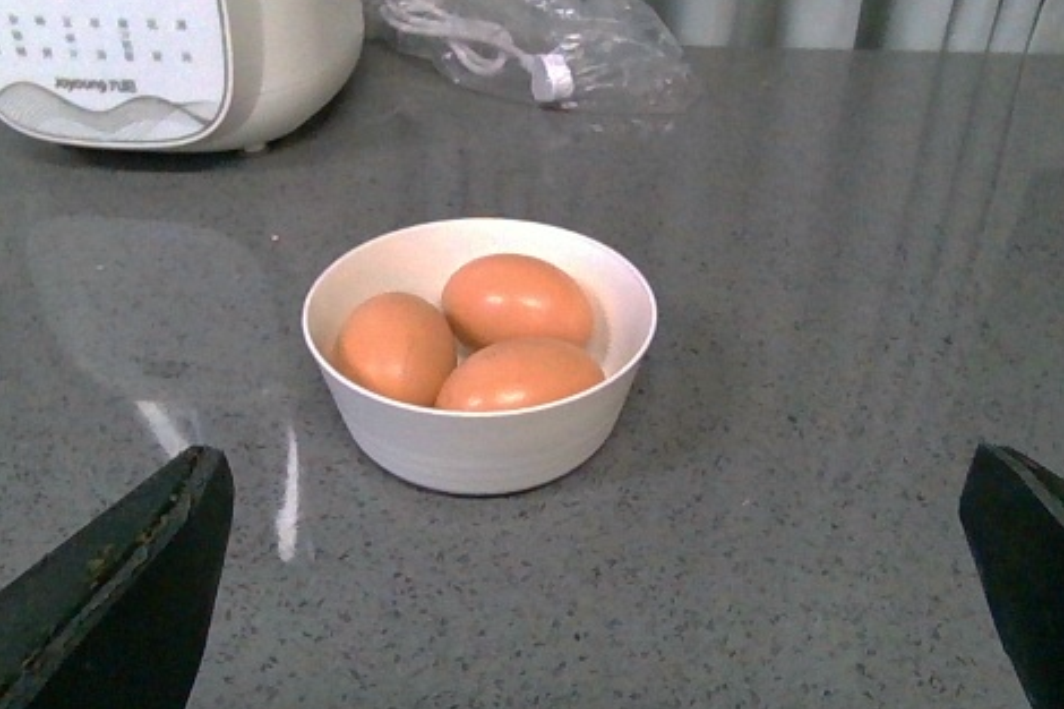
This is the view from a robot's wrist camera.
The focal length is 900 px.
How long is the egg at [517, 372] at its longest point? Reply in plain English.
I'd say 4.9 cm.
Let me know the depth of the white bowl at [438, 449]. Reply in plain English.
Its depth is about 26.7 cm.
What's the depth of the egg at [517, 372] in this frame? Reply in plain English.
Somewhere near 27.4 cm.
